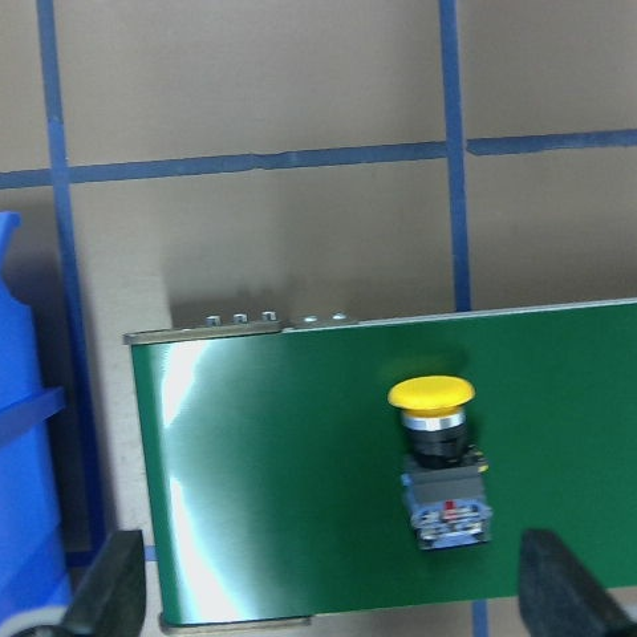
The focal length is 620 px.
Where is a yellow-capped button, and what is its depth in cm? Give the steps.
Position in the image: (429, 397)
Edges: (388, 396), (473, 396)
Size in the image = 473 − 388 = 85 px
Real size ≈ 4.4 cm
Depth = focal length × real size ÷ size in the image = 620 × 4.4 ÷ 85 = 32.1 cm
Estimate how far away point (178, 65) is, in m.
0.37
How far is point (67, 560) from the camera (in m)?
0.40
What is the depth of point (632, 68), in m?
0.37
